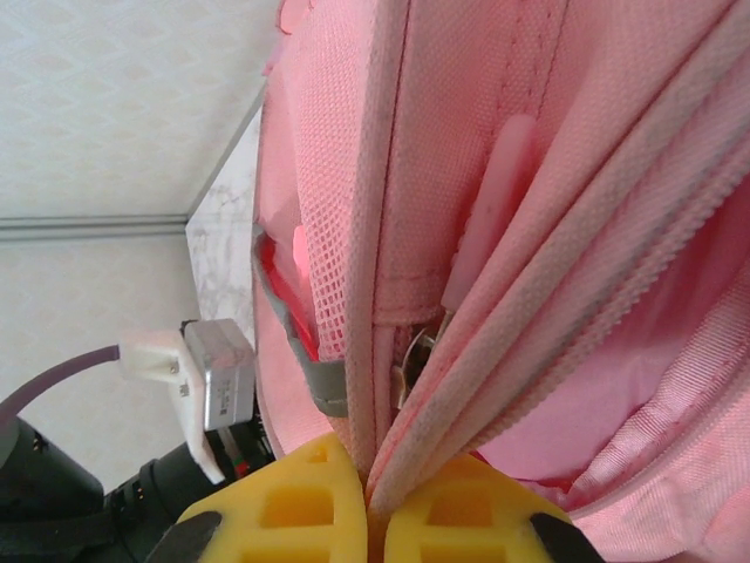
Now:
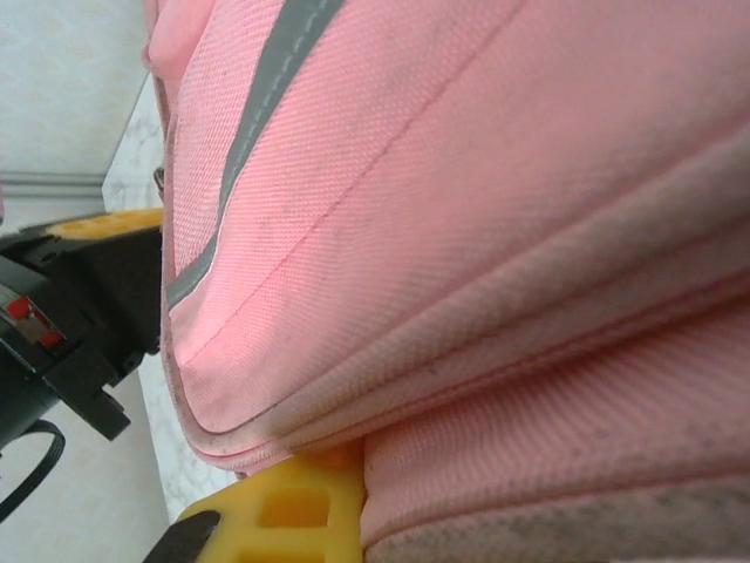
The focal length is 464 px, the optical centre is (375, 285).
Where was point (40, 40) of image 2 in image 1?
[152, 135]
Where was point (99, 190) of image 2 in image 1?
[183, 228]
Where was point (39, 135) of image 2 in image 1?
[141, 192]
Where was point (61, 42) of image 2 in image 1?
[166, 134]
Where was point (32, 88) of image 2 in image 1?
[141, 163]
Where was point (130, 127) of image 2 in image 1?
[213, 188]
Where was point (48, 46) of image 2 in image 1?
[157, 138]
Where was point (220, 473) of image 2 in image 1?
hidden
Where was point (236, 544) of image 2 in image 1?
on the gripper
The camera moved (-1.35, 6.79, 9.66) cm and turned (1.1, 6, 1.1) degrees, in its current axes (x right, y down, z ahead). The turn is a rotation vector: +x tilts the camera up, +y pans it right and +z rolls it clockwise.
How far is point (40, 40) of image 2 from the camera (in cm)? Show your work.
In image 1: (152, 135)
Lens distortion: small
Corrected for the turn = (152, 135) rotated by (-1.1, -6, -1.1) degrees = (87, 141)
Disparity in y = 141 − 40 = 101 px
Pixels from centre = 141 − 285 = -144 px
Depth = (focal length × move down − pixels from centre × move ahead) / disparity = (464 × 6.79 − (-144) × 9.66) / 101 = (3150.56 − (-1391.04)) / 101 = 4541.6 / 101 = 45.0 cm
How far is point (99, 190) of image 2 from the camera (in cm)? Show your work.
In image 1: (183, 228)
Lens distortion: small
Corrected for the turn = (183, 228) rotated by (-1.1, -6, -1.1) degrees = (123, 239)
Disparity in y = 239 − 190 = 49 px
Pixels from centre = 239 − 285 = -46 px
Depth = (focal length × move down − pixels from centre × move ahead) / disparity = (464 × 6.79 − (-46) × 9.66) / 49 = (3150.56 − (-444.36)) / 49 = 3594.92 / 49 = 73.4 cm
